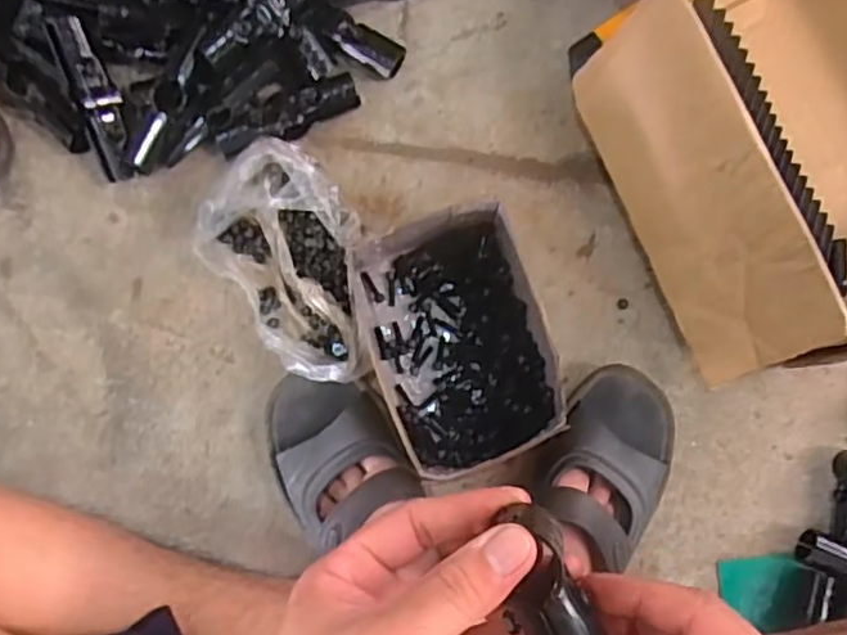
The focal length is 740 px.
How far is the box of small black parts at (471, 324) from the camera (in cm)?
64.1
